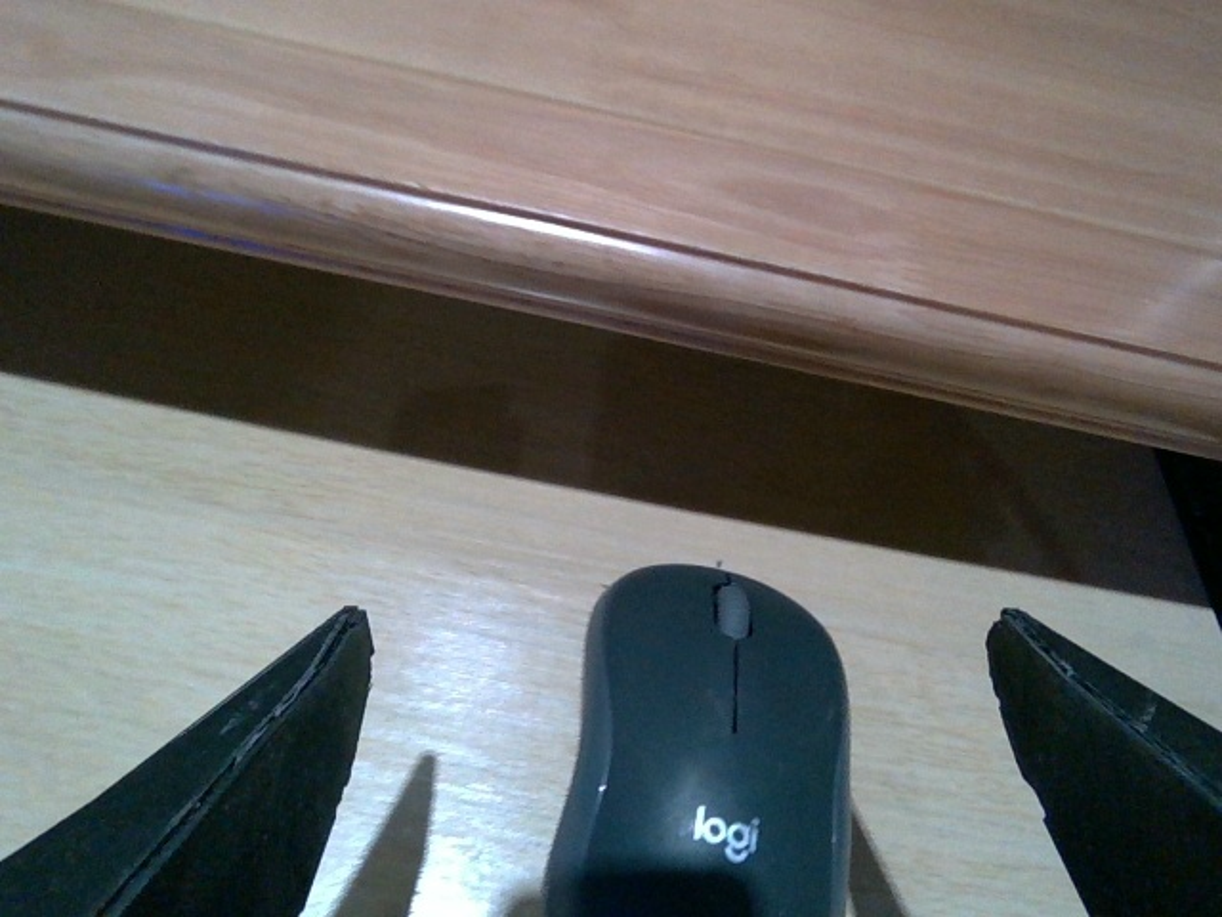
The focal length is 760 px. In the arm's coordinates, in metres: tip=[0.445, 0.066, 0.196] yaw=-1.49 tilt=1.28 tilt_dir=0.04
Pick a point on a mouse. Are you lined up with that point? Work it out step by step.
Mouse: at (695, 763)
Where the gripper would land if lowered vertically: (626, 750)
Offset right in the image ~ 0.012 m
Offset up in the image ~ -0.002 m
Image right, in the arm's axes = (cos(yaw), sin(yaw)) = (cos(-1.49), sin(-1.49)) = (0.081, -0.997)
Image up, in the arm's axes = (-sin(yaw), cos(yaw)) = (0.997, 0.081)
Move = offset right * image right + offset up * image up = 0.012 * (0.081, -0.997) + (-0.002) * (0.997, 0.081) = (-0.001, -0.012) m
Target = tip + move = (0.445, 0.066) + (-0.001, -0.012) = (0.444, 0.054) m
Distance to move = sqrt((-0.001)**2 + (-0.012)**2) = 0.012 m
Lined up (within 0.02 m)? 0.012 < 0.02, so yes
